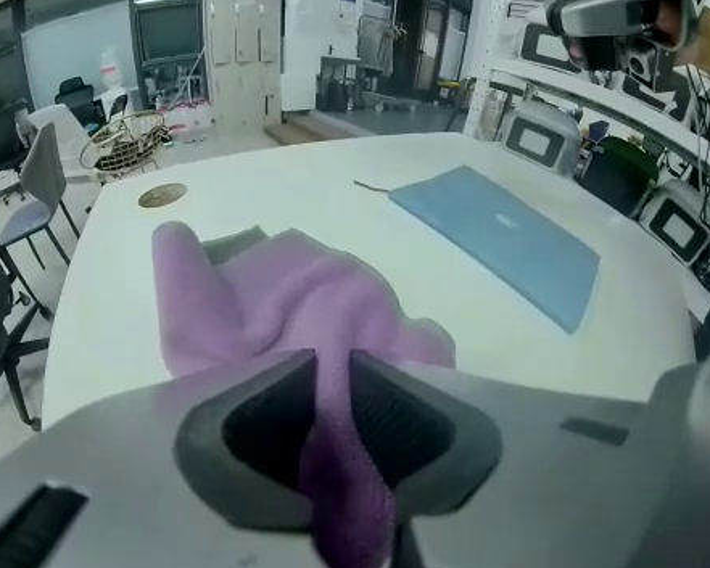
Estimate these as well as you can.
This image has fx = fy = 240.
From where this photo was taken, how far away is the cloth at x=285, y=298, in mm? 128 millimetres
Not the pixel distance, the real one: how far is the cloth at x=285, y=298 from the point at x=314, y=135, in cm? 278.5 centimetres
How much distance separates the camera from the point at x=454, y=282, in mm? 176 millimetres
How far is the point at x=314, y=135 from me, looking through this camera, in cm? 233.7 centimetres
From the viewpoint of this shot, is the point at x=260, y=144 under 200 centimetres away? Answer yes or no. no
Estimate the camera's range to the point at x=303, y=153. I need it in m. 0.328 metres
